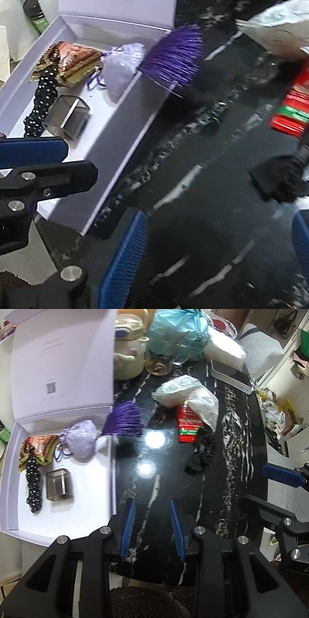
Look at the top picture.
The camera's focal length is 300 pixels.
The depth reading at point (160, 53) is 27 cm.
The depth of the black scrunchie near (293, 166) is 23 cm.
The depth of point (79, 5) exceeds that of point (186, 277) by 13 cm.
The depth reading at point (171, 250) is 26 cm.
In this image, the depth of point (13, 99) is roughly 41 cm.
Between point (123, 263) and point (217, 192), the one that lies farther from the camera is point (217, 192).
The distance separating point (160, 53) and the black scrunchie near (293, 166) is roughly 16 cm.
